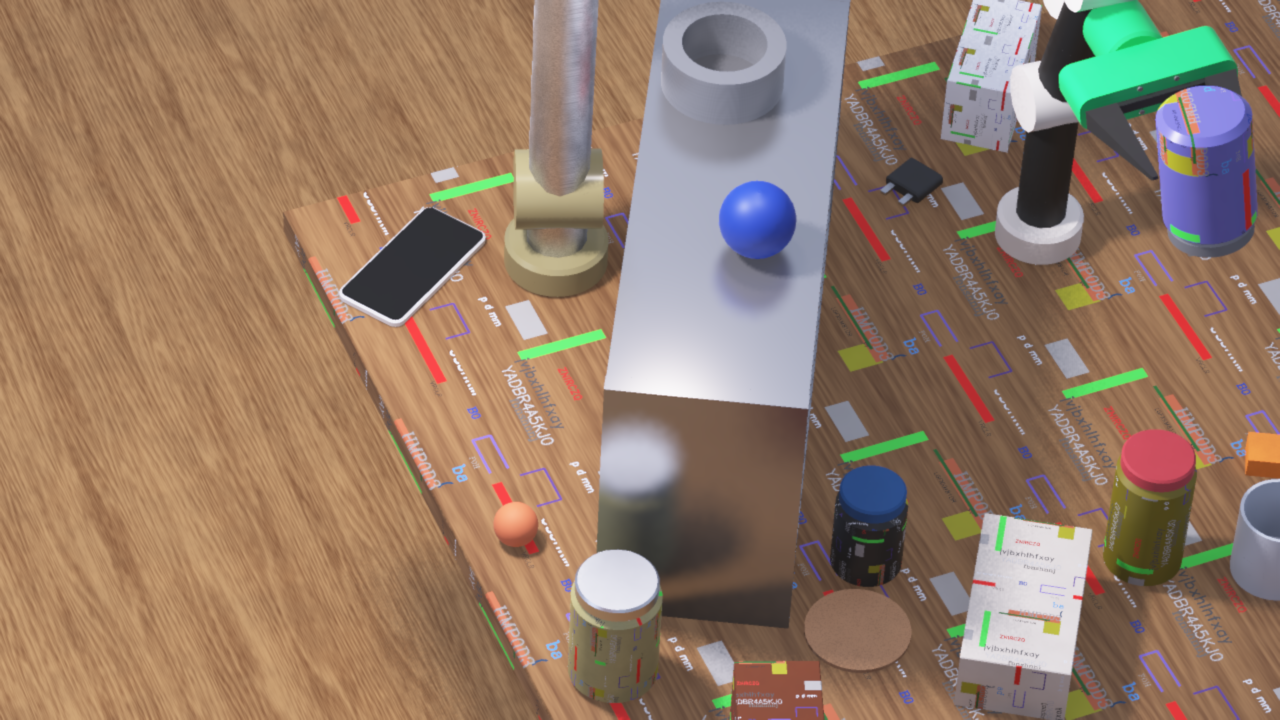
Query: What's the camera's distance to pixel 322,708?
Result: Approx. 5.20m
Query: How far away does the box @ 1023,617 sit from the point where this was shot?
Result: Approx. 4.17m
Query: Not the pixel distance, the real one: how far is the coaster @ 857,630 from pixel 1050,537?
Result: Approx. 0.19m
Query: The ball @ 515,524 vs pixel 290,626: is the first one farther from the camera? (Y/N)
Result: N
